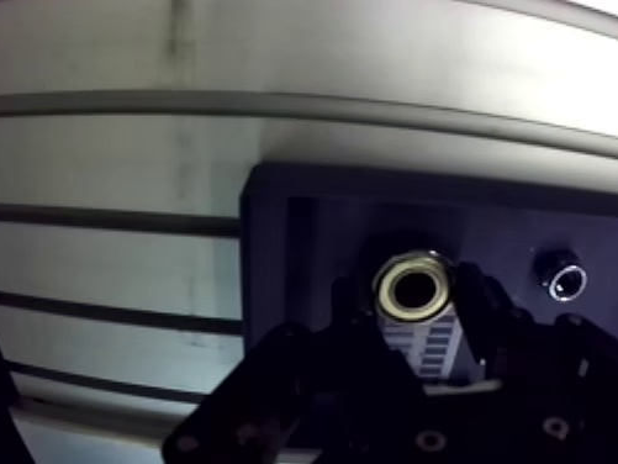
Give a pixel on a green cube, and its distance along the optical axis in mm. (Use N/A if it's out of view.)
N/A

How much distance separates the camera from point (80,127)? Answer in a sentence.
From the viewpoint of this photo, point (80,127) is 170 millimeters away.

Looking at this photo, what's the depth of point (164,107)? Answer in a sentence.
The estimated depth of point (164,107) from the camera is 171 millimeters.

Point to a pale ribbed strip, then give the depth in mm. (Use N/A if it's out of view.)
(427,348), 204 millimeters

